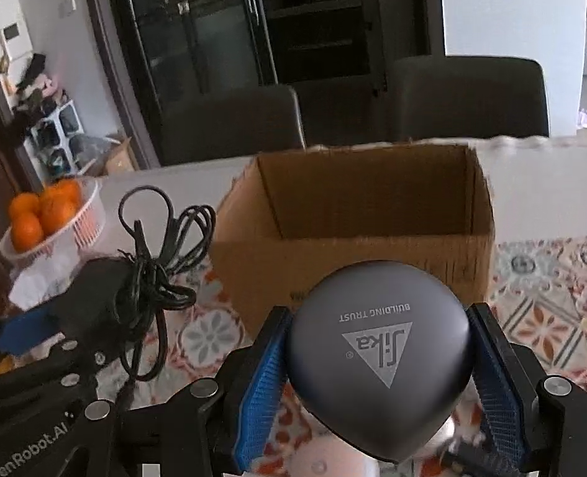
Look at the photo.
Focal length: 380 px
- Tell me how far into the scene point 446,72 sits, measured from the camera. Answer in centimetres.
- 75.7 cm
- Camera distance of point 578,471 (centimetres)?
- 4.2 cm
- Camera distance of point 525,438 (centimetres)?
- 5.7 cm
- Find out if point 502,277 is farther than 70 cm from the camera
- no
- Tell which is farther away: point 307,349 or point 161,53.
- point 161,53
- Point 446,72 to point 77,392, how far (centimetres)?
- 88.1 cm
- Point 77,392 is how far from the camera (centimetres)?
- 9.9 cm
